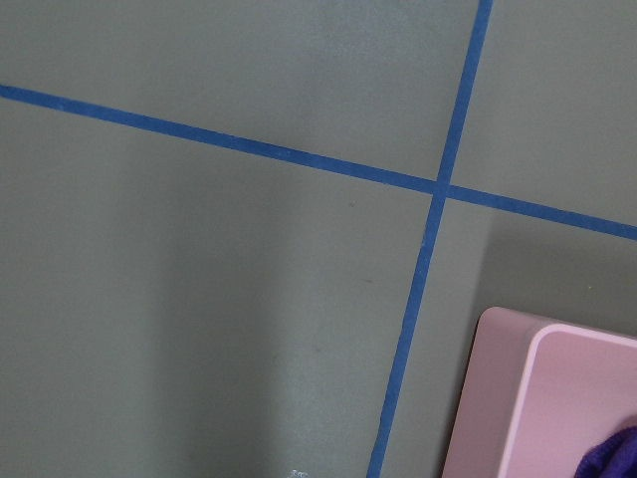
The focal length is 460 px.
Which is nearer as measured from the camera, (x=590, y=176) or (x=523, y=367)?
(x=523, y=367)

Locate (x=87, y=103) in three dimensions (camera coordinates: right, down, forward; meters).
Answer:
(-0.172, -0.099, 0.340)

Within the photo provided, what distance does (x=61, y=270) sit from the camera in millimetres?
345

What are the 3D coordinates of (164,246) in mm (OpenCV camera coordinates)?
(-116, 7, 344)

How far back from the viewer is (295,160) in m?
0.34

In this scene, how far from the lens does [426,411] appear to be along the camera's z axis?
0.35 meters

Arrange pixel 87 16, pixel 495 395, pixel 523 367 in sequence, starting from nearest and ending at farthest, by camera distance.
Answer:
pixel 523 367 → pixel 495 395 → pixel 87 16

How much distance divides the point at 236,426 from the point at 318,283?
0.13m

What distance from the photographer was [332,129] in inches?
13.41

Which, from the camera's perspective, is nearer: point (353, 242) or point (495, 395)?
point (495, 395)

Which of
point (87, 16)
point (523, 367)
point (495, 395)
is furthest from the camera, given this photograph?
point (87, 16)

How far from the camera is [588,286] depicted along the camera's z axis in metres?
0.35

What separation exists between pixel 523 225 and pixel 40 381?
1.253ft

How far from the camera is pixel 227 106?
0.34m

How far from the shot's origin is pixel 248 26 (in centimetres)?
33.8

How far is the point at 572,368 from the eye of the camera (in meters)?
0.34

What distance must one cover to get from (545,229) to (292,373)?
0.22 m

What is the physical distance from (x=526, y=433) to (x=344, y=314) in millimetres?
164

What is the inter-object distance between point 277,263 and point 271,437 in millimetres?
133

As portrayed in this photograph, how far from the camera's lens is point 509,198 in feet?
1.12

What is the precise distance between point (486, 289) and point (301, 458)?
19.0 cm

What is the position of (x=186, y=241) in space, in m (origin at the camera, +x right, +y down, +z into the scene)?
(-0.100, 0.003, 0.344)

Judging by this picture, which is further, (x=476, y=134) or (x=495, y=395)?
(x=476, y=134)
